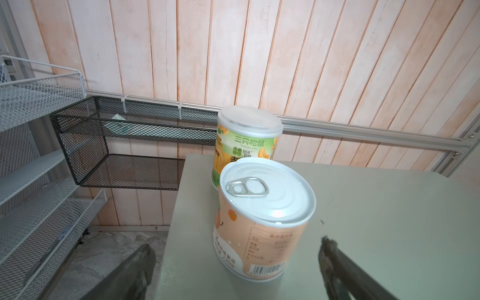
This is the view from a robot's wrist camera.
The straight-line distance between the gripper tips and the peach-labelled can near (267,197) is 4.5 centimeters.
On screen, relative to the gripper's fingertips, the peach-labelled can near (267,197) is higher.
